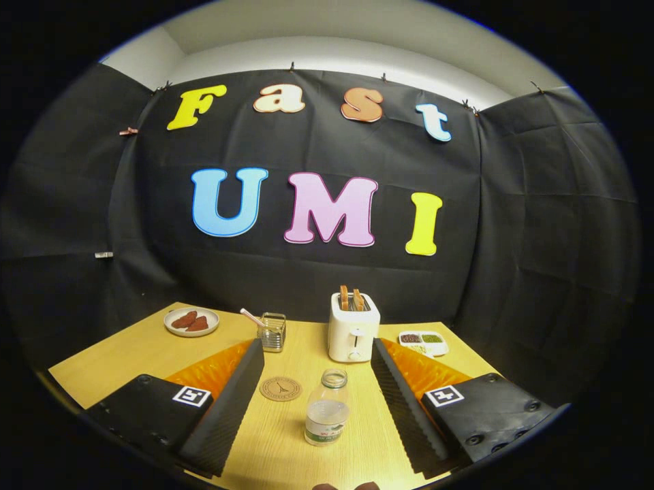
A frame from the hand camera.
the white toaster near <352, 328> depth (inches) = 19.4
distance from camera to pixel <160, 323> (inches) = 22.2
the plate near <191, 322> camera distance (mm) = 593
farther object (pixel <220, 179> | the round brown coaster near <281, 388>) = pixel <220, 179>
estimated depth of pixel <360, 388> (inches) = 15.9
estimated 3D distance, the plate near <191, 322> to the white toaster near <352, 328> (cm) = 51.8
